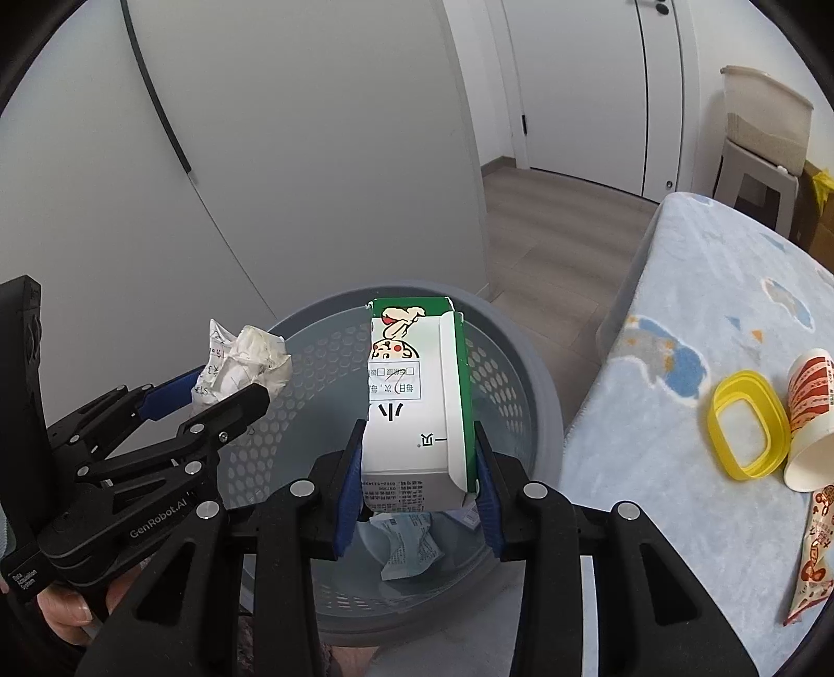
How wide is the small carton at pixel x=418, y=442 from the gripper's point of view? The small carton at pixel x=418, y=442: about 0.035 meters.
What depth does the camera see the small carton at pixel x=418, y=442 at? Looks like 0.102 meters.
